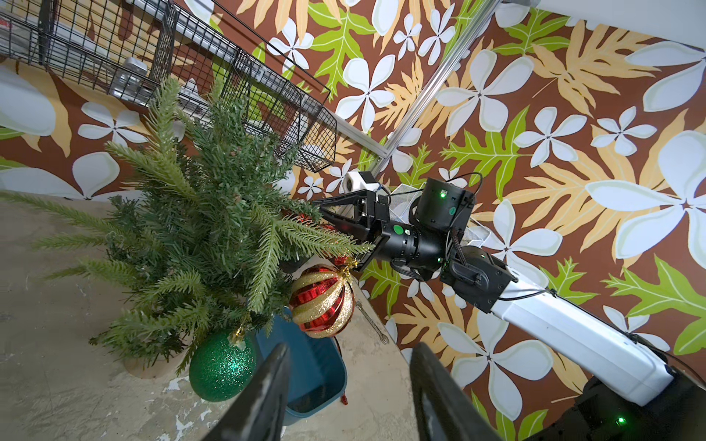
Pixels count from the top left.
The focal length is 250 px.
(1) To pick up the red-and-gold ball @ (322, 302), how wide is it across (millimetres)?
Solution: 67 mm
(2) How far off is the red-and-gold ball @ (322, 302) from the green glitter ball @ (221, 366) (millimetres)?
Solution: 100 mm
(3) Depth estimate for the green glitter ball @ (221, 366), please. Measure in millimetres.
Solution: 216 mm
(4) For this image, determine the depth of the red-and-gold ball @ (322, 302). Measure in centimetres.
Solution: 24.1 cm
